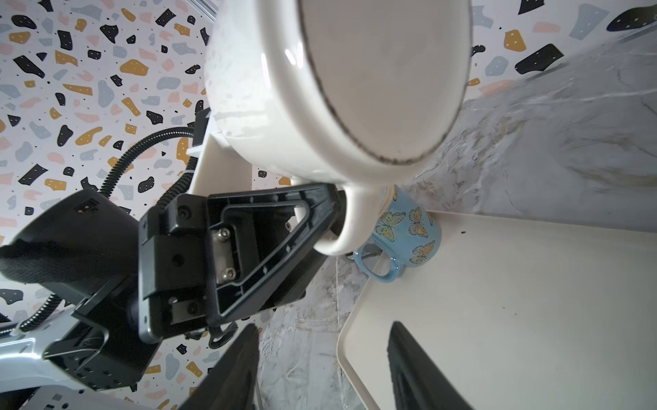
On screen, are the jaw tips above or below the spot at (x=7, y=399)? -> Above.
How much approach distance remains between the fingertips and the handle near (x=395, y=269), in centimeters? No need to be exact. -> 21
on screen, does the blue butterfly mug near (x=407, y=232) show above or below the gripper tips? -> Above.
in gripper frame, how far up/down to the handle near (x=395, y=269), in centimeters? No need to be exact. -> down 16
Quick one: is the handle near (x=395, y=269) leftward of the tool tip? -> No.
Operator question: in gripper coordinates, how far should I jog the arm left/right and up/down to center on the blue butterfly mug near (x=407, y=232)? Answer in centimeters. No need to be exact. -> right 11, down 9
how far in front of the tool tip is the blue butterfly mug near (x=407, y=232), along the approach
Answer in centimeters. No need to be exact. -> 21
